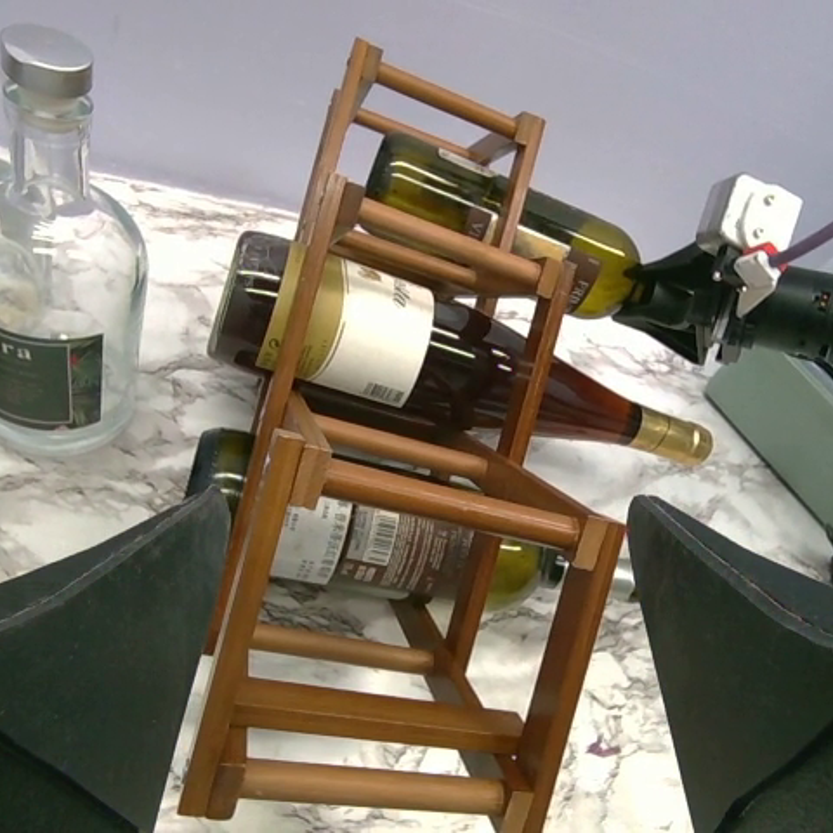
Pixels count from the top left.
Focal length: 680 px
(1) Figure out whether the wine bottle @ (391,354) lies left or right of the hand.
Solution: Left, that's it.
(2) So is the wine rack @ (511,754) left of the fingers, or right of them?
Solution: Looks like right.
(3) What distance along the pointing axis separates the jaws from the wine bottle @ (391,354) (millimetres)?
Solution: 174 millimetres along the approach axis.
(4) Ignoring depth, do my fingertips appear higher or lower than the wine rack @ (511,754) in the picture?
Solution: The fingertips are higher in the picture.
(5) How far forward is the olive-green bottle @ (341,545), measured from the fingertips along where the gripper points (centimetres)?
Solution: About 9.8 centimetres along the axis.
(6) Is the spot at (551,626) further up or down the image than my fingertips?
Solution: The spot at (551,626) is further down in the image.
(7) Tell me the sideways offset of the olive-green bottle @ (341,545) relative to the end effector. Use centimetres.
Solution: Around 5.4 centimetres left.
